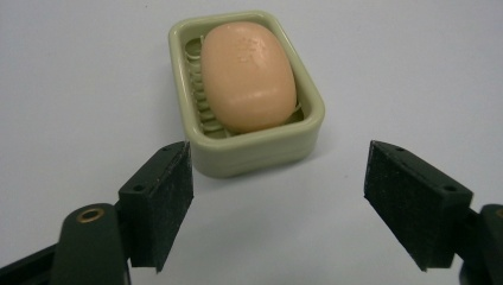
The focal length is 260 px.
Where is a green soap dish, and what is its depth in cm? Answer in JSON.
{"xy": [229, 153], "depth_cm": 14.3}
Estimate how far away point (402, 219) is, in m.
0.08
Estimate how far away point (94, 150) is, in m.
0.17
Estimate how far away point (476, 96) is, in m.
0.21
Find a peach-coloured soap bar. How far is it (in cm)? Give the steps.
Location: (248, 82)
Edge pixels: (203, 84), (289, 67)
Span in pixels = sqrt((289 - 203)^2 + (84 - 67)^2) = 88 px
Real span: about 5.4 cm
Distance from the camera = focal length * real span / span in pixels = 260 * 5.4 / 88 = 16.0 cm
